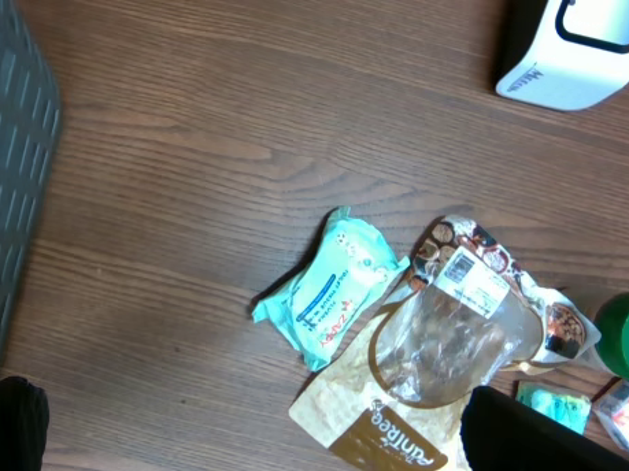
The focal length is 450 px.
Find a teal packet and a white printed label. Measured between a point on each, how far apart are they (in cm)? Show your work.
Teal packet: pixel (318, 303), depth ≈ 35.3 cm
White printed label: pixel (466, 279), depth ≈ 35.4 cm
Offset across the image ≈ 12.0 cm
Depth offset = 35.4 - 35.3 = 0.1 cm
Straight-line distance = √(offset across the image² + depth offset²) = √(12.0² + 0.1²) = 12.0 cm
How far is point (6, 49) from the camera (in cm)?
23.2
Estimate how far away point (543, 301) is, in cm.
34.7
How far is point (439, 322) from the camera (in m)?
0.358
